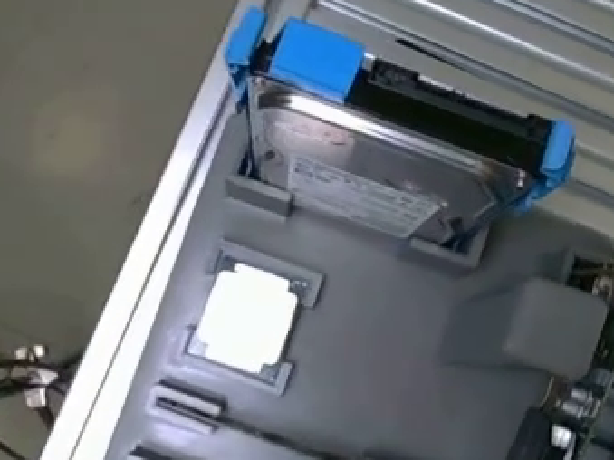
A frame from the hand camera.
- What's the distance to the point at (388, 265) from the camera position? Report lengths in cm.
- Somewhere near 37.4 cm.
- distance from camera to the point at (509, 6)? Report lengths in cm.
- 41.4 cm or so.
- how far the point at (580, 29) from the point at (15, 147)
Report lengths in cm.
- 109.3 cm or so.
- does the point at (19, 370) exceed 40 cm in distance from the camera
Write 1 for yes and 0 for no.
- 1
